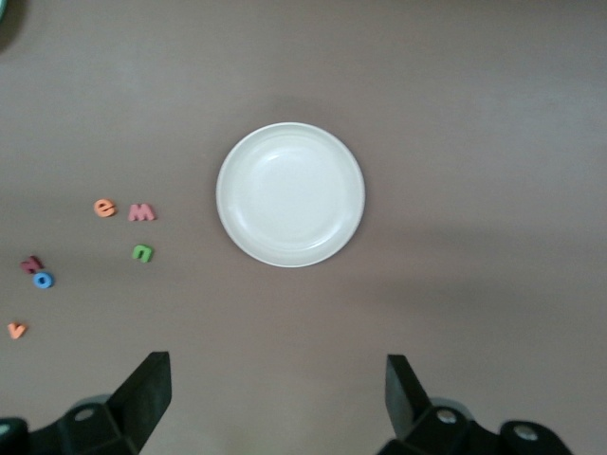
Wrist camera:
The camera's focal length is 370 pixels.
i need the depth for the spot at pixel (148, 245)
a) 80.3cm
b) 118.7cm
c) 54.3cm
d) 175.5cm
c)
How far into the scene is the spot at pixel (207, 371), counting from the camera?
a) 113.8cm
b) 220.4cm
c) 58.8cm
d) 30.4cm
c)
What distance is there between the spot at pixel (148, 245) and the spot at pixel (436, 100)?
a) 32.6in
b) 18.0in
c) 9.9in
b)
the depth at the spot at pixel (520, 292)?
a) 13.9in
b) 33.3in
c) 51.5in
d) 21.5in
d)
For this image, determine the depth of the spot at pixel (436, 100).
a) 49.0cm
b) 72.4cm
a)
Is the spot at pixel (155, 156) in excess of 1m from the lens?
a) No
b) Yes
a)
